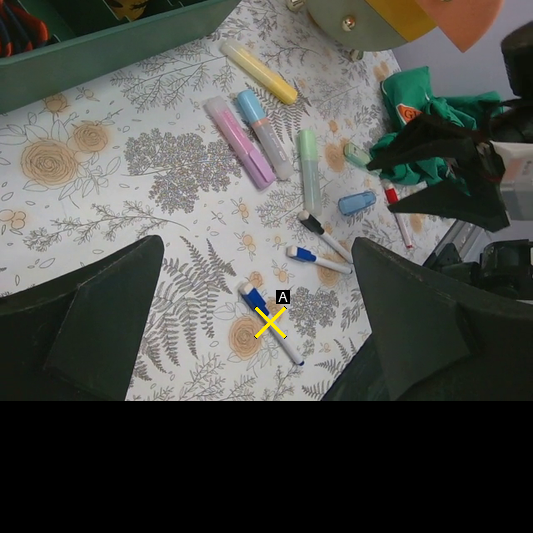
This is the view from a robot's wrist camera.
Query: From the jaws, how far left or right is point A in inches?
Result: 0.5 right
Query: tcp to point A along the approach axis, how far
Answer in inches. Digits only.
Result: 1.6
